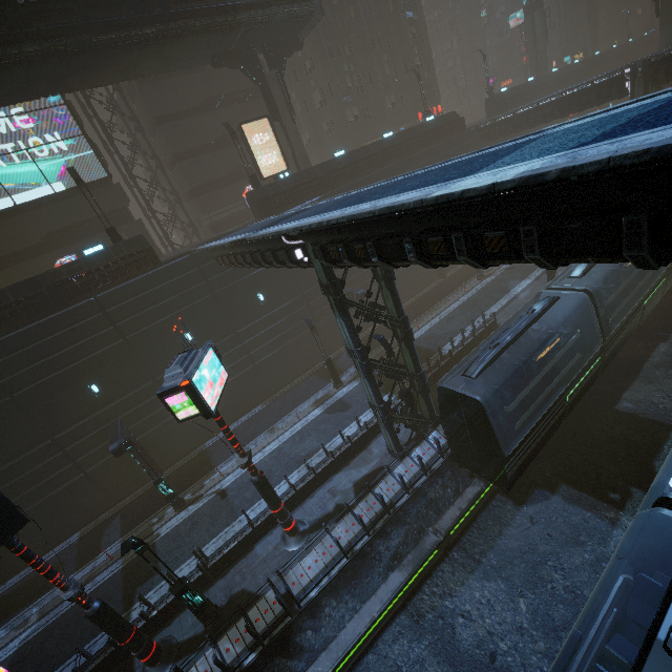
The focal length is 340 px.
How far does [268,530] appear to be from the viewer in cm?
1566

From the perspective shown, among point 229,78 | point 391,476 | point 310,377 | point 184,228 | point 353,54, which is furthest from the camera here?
point 353,54

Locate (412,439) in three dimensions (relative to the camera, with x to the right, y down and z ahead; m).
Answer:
(3.94, 5.35, 17.38)

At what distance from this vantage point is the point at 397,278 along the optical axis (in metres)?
31.6

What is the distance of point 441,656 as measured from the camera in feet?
34.9

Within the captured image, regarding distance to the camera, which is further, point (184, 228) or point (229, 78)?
point (184, 228)

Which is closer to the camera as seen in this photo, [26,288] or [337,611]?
[337,611]

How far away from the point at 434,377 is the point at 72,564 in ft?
74.9

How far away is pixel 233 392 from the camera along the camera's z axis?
24.9 meters

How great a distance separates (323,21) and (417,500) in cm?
4355

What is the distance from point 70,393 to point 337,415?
1569cm

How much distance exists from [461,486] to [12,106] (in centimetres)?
3710

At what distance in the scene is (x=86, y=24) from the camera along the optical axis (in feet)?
56.9

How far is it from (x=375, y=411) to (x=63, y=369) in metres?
17.7

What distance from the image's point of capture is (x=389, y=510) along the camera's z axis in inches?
555

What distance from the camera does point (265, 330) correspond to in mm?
25234

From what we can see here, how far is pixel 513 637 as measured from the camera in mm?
10406

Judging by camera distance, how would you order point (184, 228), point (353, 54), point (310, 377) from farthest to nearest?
point (353, 54) > point (184, 228) > point (310, 377)

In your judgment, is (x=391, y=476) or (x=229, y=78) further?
(x=229, y=78)

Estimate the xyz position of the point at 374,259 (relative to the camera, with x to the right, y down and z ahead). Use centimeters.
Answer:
(101, -200, 882)

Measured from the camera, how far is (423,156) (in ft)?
101

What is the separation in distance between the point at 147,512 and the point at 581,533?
2171 cm

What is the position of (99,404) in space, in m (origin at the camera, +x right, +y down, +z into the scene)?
(-14.35, 4.17, 20.36)
